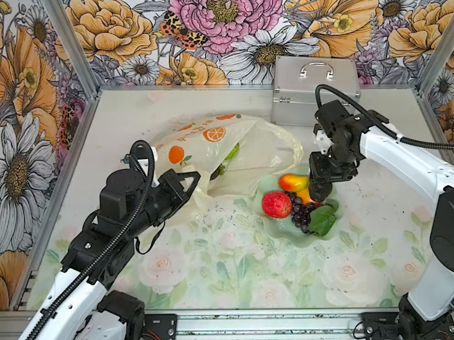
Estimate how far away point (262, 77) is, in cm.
127.5
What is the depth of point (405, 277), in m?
0.832
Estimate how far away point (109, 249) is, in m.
0.494
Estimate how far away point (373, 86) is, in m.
1.302
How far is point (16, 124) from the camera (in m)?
0.865
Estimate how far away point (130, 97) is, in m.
1.235
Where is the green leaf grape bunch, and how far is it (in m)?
(317, 219), 0.839 m
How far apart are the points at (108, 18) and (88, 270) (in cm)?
81.4
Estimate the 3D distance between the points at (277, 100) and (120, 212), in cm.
62.5
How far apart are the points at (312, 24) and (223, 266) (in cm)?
75.3
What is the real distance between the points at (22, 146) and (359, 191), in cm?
90.8
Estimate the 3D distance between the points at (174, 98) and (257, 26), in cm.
38.5
